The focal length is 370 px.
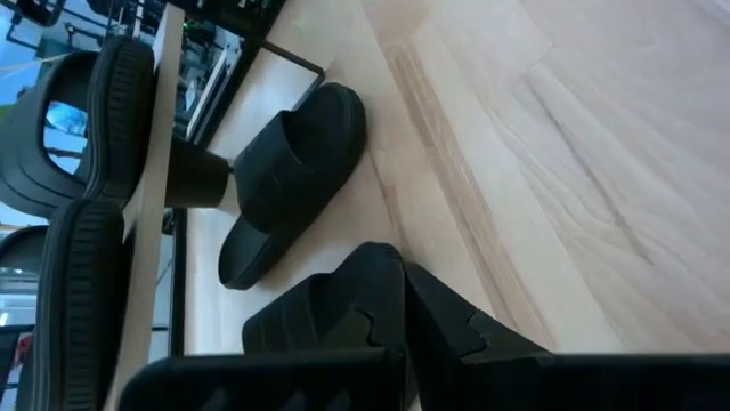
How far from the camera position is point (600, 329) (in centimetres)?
15.0

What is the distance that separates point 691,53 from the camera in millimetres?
144

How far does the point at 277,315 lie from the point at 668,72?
239mm

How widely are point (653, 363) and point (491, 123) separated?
0.19 m

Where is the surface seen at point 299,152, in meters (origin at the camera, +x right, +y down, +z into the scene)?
(-0.055, -0.046, 0.298)

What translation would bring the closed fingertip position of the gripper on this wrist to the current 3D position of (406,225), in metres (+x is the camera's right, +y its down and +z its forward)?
(0.015, -0.008, 0.136)

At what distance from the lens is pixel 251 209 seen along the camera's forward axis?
0.31 metres

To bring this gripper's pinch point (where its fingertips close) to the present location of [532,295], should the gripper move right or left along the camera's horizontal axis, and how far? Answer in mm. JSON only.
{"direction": "right", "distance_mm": 67}

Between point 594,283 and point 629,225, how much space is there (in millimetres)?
28

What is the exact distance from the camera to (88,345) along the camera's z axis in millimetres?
166

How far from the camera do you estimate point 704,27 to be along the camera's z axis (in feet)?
0.47

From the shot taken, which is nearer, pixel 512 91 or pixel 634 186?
pixel 634 186

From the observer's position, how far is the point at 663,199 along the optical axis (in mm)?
142

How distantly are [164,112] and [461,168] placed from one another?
0.18 meters

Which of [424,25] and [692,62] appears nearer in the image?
[692,62]

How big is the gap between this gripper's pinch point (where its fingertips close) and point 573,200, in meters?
0.10

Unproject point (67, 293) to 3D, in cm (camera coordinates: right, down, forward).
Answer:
(-13.6, 3.8, 16.6)

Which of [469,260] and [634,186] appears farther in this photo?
[469,260]

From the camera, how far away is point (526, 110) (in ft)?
0.64

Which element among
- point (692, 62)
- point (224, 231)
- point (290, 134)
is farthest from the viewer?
point (224, 231)

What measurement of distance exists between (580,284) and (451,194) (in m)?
0.09

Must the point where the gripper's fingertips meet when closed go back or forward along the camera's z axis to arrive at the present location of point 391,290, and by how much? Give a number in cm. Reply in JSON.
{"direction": "back", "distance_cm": 2.7}

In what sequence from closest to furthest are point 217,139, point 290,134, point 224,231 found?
point 290,134 < point 224,231 < point 217,139

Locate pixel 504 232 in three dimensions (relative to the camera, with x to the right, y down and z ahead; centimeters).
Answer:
(7.1, 1.2, 19.1)

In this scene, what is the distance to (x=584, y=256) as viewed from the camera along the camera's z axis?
160 mm

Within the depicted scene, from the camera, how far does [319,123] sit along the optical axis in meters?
0.31

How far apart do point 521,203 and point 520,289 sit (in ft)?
0.14
